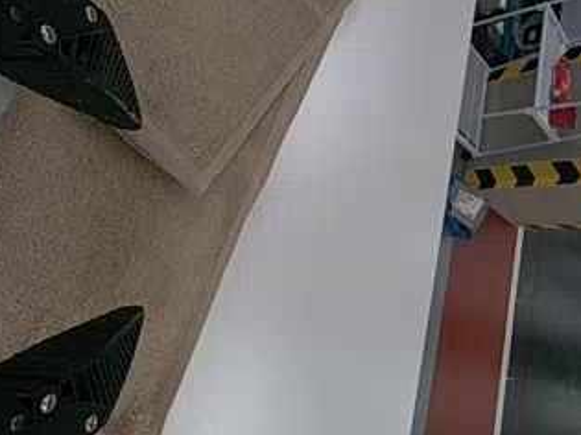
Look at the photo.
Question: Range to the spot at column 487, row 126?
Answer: 2.18 metres

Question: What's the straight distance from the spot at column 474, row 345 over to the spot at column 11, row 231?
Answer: 2.56 metres

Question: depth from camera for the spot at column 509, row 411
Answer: 2.65 metres

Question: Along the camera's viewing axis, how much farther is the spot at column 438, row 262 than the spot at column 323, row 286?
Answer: 1.70 metres

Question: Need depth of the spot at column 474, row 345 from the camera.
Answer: 2.33 metres

